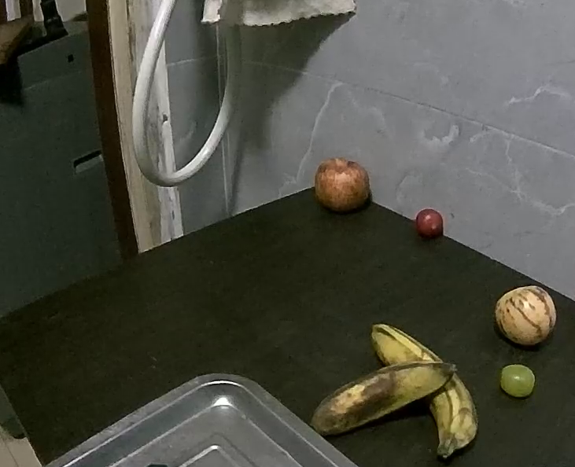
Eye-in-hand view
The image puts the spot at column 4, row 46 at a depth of 98.4 centimetres.
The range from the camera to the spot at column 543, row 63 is 48.9 centimetres.
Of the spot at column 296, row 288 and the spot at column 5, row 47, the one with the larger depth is the spot at column 5, row 47.
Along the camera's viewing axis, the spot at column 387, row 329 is 45.5 centimetres out.
